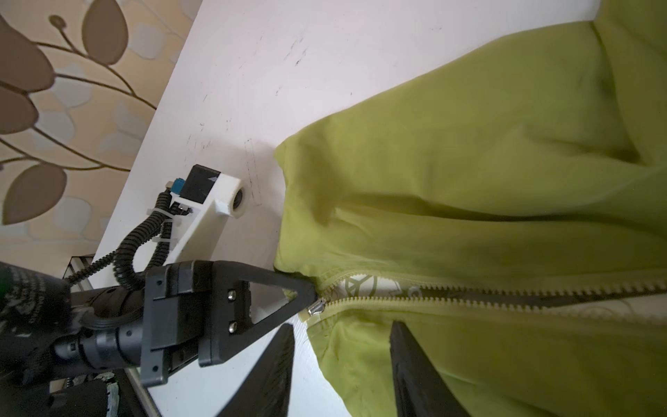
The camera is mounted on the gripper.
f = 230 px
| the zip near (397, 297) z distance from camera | 16.9 centimeters |
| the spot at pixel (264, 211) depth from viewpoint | 26.3 centimeters |
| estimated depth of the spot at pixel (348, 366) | 17.0 centimeters |
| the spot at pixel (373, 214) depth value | 16.7 centimeters |
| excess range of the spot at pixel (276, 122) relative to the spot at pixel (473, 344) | 15.8 centimeters |
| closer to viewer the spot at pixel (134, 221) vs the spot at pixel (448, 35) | the spot at pixel (448, 35) |
